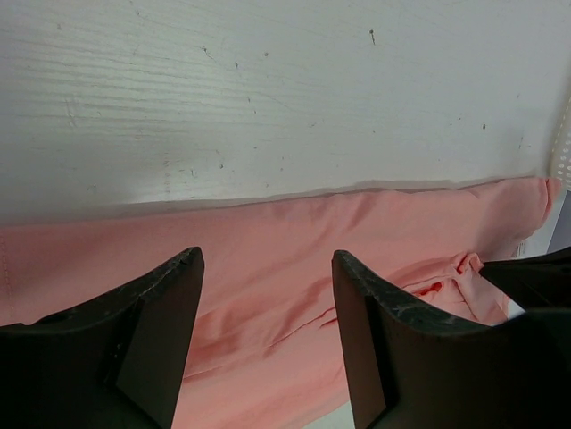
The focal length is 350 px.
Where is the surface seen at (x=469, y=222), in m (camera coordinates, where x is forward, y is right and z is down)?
(0.378, 0.208, 0.006)

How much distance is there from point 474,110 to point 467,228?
12.3cm

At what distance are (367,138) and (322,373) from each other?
0.212m

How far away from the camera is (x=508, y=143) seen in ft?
1.375

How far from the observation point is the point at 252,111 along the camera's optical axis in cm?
20.1

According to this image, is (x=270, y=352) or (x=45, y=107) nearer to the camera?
(x=45, y=107)

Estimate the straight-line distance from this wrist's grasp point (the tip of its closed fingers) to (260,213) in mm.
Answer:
78

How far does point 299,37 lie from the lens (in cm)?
20.5

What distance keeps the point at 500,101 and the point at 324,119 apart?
0.861 ft

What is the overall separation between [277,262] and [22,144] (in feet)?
0.524

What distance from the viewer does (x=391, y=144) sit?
11.25 inches

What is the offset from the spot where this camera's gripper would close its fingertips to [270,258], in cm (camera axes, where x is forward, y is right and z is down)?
(9.3, 0.0, 1.1)

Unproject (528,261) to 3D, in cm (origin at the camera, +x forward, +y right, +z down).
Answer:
(39.9, 28.8, 5.0)

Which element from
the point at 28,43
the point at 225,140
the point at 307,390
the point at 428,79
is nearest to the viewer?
the point at 28,43

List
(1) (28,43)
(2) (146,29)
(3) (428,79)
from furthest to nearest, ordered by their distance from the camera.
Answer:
1. (3) (428,79)
2. (2) (146,29)
3. (1) (28,43)

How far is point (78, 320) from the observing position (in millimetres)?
74

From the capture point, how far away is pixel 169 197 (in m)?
0.187

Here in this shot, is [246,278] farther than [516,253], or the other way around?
[516,253]

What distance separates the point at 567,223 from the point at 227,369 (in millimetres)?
731

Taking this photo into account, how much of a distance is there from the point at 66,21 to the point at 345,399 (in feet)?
1.228

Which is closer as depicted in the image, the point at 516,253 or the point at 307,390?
the point at 307,390

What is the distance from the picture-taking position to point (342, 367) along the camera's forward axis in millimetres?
336

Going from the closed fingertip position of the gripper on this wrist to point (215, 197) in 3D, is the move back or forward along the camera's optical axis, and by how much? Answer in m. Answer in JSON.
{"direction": "forward", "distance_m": 0.055}

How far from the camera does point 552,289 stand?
15.11 inches

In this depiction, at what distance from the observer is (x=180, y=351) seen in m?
0.119

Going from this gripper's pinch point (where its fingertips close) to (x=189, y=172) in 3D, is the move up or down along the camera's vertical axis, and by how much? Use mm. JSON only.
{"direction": "up", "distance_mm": 42}

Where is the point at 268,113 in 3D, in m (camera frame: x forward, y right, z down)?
(0.208, -0.006, -0.062)
